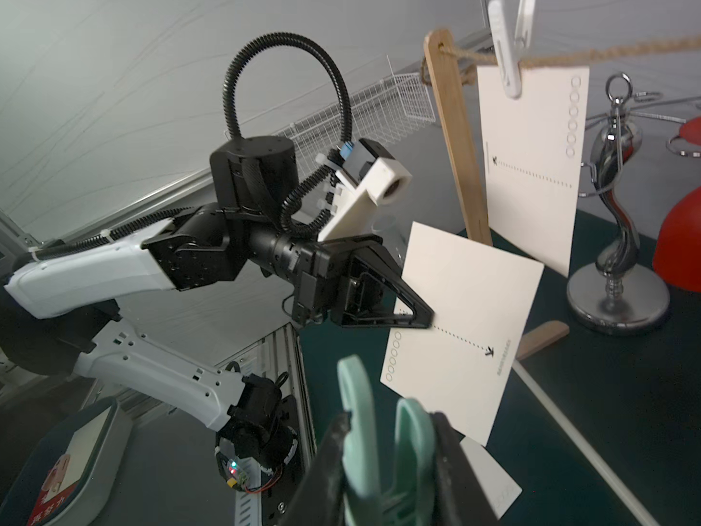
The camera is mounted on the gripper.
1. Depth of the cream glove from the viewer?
I don't see any cream glove in this image.
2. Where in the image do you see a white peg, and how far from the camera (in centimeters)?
<507, 53>, 20.4 cm
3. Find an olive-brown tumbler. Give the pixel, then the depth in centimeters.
I can't see the olive-brown tumbler here.
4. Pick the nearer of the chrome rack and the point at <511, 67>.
the point at <511, 67>
